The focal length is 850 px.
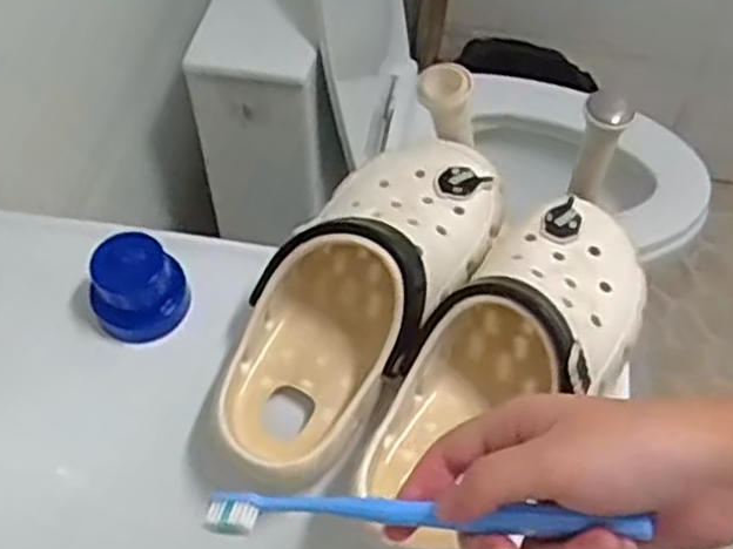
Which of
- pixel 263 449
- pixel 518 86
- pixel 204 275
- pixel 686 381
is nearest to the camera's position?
pixel 263 449

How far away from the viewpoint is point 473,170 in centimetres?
53.8

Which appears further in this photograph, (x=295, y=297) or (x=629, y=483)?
(x=295, y=297)

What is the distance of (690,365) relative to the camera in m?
1.536

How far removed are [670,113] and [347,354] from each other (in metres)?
1.470

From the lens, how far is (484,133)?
1.368m

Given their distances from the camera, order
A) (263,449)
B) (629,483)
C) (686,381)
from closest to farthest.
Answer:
(629,483)
(263,449)
(686,381)

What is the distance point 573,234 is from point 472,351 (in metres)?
0.095

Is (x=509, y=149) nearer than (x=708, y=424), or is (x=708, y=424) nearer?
(x=708, y=424)

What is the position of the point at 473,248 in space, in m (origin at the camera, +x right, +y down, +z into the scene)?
(0.067, -0.017, 0.532)

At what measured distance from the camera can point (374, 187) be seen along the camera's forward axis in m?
0.544

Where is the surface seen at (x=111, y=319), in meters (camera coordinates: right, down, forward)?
(-0.160, 0.028, 0.536)

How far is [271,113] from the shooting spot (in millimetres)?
961

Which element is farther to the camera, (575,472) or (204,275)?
(204,275)

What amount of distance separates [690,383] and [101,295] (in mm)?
1251

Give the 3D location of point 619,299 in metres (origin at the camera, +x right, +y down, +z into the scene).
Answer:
(0.150, 0.015, 0.506)

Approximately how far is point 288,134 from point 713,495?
0.754 meters

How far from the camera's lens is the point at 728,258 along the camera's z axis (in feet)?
5.361

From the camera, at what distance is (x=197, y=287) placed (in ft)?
1.837

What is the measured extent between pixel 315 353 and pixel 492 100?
87.1 centimetres

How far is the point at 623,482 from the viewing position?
29.1 cm

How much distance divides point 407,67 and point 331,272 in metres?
0.836

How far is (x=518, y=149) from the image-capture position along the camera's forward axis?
1387mm
